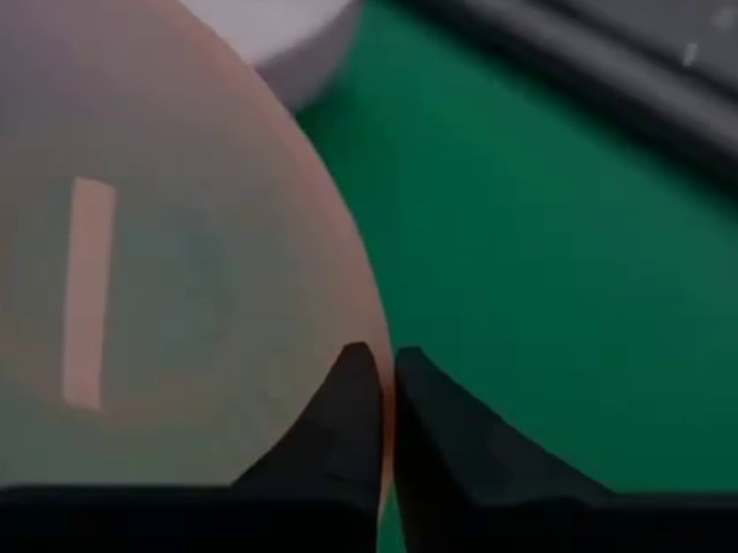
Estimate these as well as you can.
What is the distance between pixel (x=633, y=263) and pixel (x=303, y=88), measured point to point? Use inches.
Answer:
Around 8.5 in.
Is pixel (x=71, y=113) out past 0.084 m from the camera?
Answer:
yep
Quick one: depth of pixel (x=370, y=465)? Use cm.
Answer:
Around 6.2 cm.
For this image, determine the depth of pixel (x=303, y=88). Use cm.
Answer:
That's 32.5 cm.
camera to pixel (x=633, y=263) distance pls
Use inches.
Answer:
It's about 13.1 in away.
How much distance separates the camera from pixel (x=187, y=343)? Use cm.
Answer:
I'd estimate 14.8 cm.
